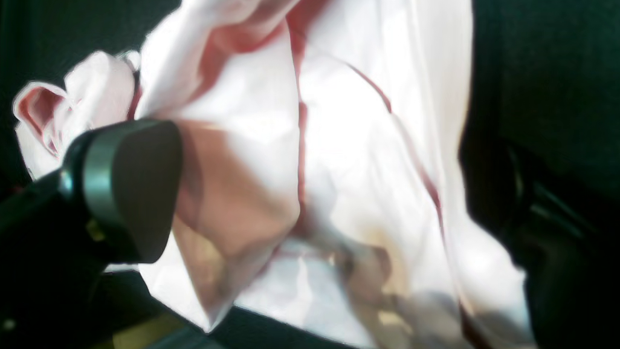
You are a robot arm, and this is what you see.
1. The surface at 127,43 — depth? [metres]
0.231
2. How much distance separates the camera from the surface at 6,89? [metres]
0.484
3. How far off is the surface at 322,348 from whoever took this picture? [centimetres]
17.1
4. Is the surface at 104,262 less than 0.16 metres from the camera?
yep
